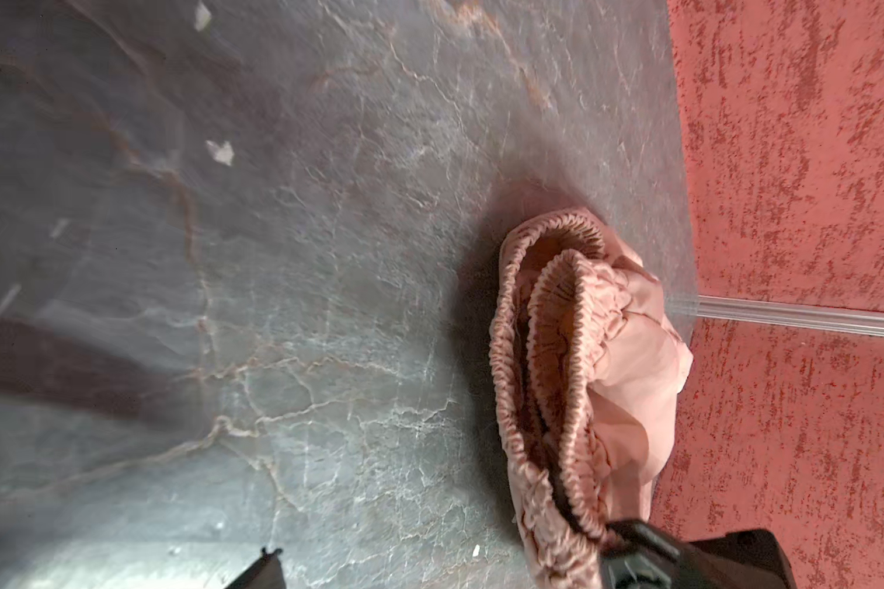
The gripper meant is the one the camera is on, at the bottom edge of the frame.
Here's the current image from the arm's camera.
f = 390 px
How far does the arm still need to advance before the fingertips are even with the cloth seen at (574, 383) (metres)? Around 0.075 m
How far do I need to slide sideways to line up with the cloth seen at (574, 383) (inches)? 1.6 in to the right
